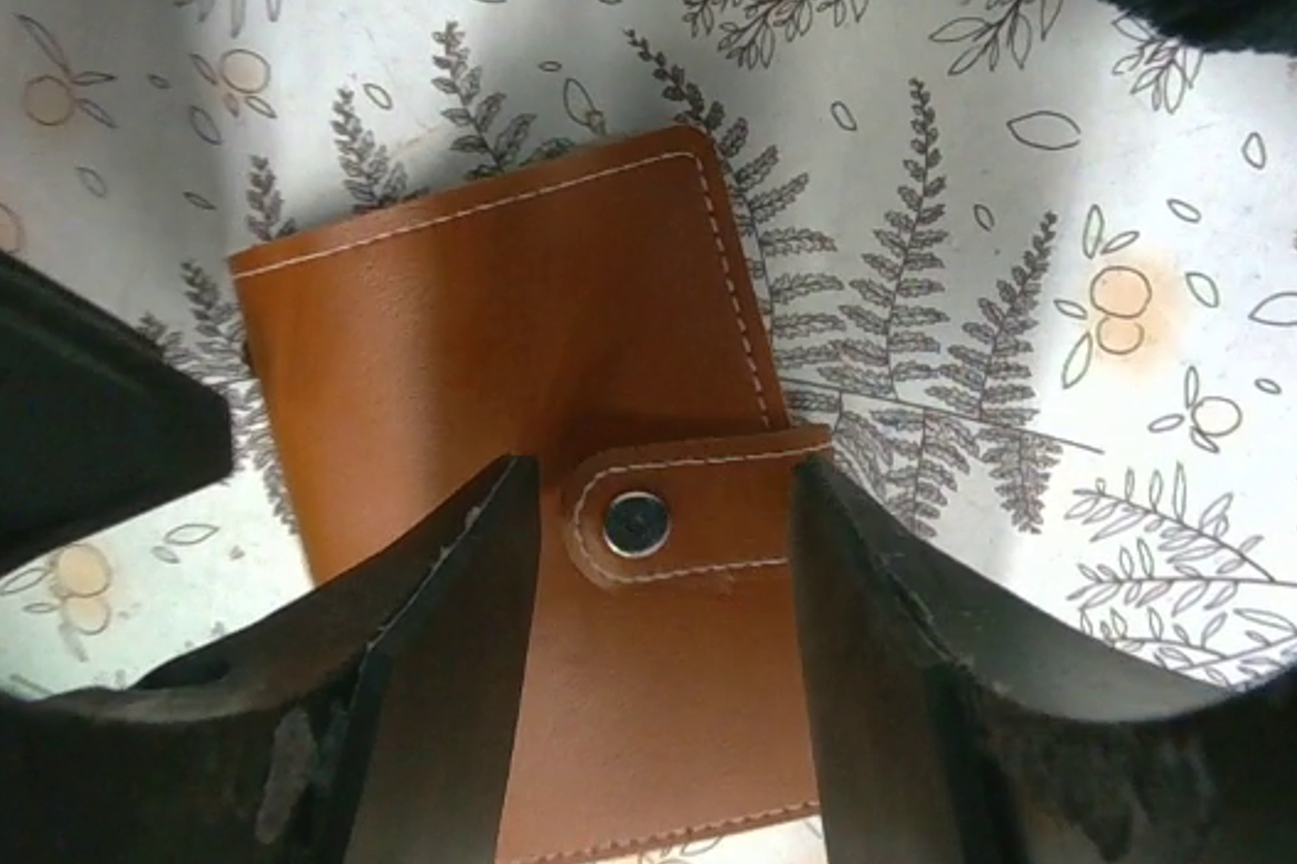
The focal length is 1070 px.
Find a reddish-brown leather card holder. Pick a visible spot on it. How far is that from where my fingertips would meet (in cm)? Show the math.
Where the fingertips would meet: pixel (659, 480), depth ≈ 14.9 cm
Reddish-brown leather card holder: pixel (520, 313), depth ≈ 15.2 cm
Forward = object depth − fingertip depth = 15.2 − 14.9 = 0.3 cm
Right of the fingertips ≈ -2.0 cm
Down from the fingertips ≈ -2.3 cm
Total distance = √(forward² + right² + down²) = √(0.3² + (-2.0)² + (-2.3)²) = 3.1 cm
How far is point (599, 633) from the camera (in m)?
0.156
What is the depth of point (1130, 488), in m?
0.164
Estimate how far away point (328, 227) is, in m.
0.154
